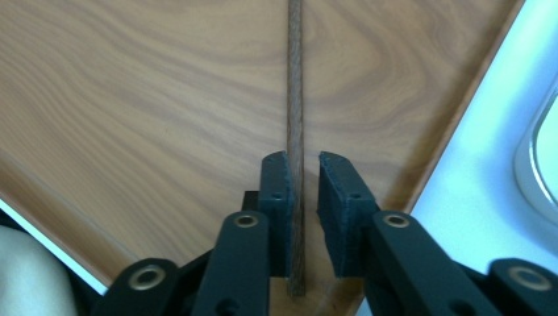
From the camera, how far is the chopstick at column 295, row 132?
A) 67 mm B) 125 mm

B

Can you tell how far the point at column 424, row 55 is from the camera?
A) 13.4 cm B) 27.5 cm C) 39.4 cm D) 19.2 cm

A

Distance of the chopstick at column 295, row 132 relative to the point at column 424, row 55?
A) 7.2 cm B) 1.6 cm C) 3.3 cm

A

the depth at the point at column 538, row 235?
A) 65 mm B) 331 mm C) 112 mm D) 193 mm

C

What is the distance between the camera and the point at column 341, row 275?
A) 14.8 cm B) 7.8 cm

B

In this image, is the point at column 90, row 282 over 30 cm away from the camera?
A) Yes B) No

B

